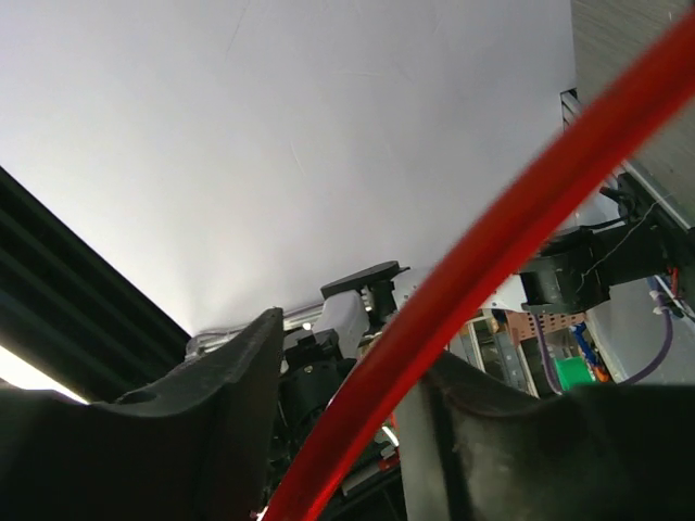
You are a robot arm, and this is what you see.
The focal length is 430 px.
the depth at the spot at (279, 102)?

68.2 centimeters

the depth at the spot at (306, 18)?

59.5 centimeters

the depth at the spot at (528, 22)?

58.8 centimeters

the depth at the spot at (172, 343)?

215.0 centimeters

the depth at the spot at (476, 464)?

5.6 centimeters

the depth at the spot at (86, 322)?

184.9 centimeters

